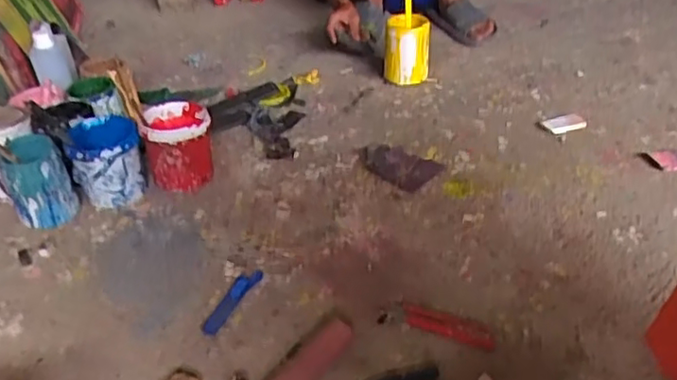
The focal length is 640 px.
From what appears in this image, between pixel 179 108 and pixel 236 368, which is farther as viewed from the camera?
pixel 179 108

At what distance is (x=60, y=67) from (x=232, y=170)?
1.311 feet

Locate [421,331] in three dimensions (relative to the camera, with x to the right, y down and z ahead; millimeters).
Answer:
(107, 182, 814)

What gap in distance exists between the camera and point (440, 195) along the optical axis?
106.4 cm

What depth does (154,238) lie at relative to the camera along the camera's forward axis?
1035mm

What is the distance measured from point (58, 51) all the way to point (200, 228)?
0.496 metres

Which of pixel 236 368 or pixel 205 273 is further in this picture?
pixel 205 273

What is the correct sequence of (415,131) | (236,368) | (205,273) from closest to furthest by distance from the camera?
1. (236,368)
2. (205,273)
3. (415,131)

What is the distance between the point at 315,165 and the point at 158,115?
29.0 cm

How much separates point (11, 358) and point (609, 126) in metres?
1.041

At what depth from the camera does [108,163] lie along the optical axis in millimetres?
1039

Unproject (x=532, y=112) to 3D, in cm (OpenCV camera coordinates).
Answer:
(37.6, -15.0, 122.6)

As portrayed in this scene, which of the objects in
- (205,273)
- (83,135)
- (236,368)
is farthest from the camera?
(83,135)

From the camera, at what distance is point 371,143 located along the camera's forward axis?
1.194 m

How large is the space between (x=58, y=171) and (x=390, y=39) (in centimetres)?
67.4

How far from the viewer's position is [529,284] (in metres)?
0.880

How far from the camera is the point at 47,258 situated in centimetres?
99.8

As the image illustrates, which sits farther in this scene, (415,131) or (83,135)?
(415,131)

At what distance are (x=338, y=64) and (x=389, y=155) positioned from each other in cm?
36.2

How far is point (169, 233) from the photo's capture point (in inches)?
40.68

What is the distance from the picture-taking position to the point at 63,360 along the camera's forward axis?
833 mm

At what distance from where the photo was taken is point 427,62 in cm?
139.2

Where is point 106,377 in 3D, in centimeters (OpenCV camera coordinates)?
(-29.8, 24.1, 81.9)
